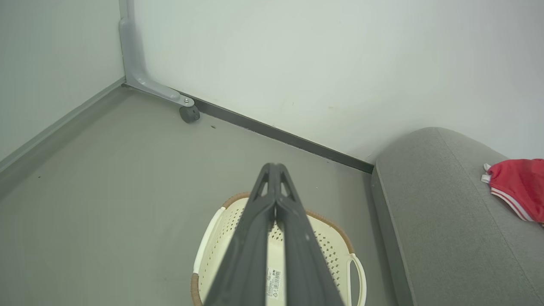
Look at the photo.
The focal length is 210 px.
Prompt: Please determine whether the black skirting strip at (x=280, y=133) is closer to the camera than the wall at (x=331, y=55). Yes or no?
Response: no

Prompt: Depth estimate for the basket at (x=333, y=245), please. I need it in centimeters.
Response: approximately 46.9 centimeters

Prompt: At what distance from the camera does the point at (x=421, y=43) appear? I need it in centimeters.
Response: approximately 53.2 centimeters

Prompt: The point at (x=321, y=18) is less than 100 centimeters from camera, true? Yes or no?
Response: yes

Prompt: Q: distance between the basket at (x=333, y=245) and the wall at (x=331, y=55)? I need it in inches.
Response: approximately 19.6 inches

